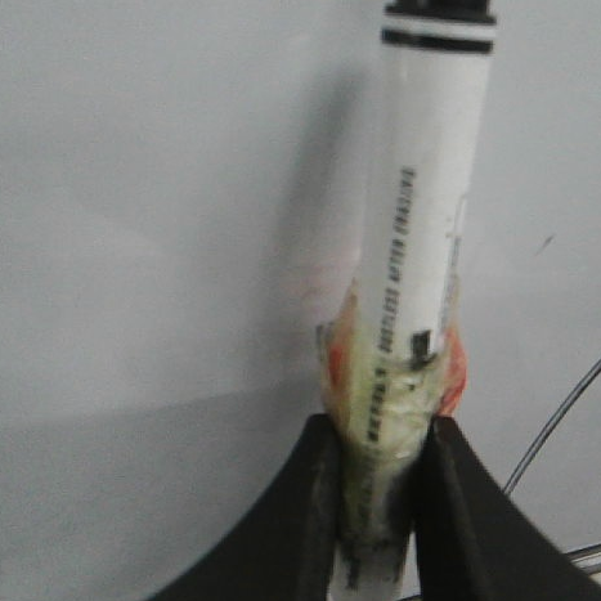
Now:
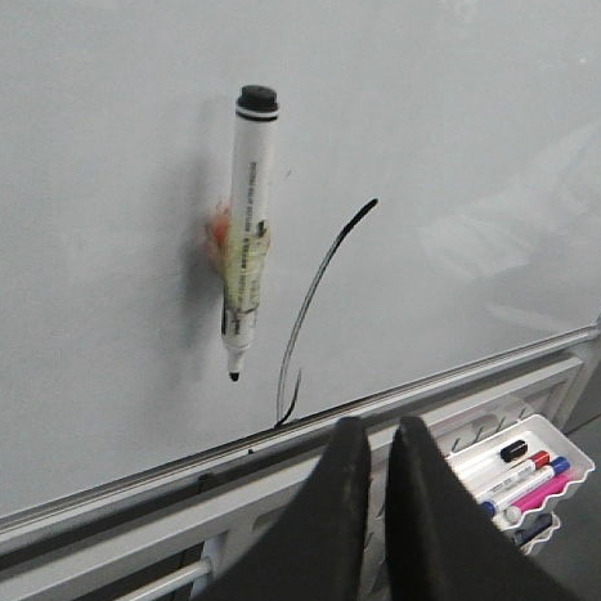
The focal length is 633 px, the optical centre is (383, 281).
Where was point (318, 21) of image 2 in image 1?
out of view
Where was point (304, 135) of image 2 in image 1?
[548, 169]
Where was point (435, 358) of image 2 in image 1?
out of view
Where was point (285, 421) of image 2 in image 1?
hidden
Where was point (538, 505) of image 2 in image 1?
out of view
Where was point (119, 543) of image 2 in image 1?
out of view
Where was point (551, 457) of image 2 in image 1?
out of view
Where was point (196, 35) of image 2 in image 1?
out of view
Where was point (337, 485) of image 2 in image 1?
on the gripper
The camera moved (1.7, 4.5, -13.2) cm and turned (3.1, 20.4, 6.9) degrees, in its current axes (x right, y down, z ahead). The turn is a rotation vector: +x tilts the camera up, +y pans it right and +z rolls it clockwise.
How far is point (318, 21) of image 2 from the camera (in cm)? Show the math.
In image 1: out of view, so can't triangulate
Depth ≈ 24.8 cm
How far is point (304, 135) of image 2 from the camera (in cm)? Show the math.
In image 1: (548, 169)
Lens distortion: small
With the camera's turn undone = (548, 169) rotated by (-3.1, -20.4, -6.9) degrees = (307, 202)
Shift in y = 202 - 135 = 67 px
Pixels from centre = 202 - 281 = -79 px
Depth = (focal length * move down - pixels from centre * move ahead) / shift = (633 * 4.5 - (-79) * (-13.2)) / 67 = (2848.5 - 1042.8) / 67 = 1805.7 / 67 = 27.0 cm
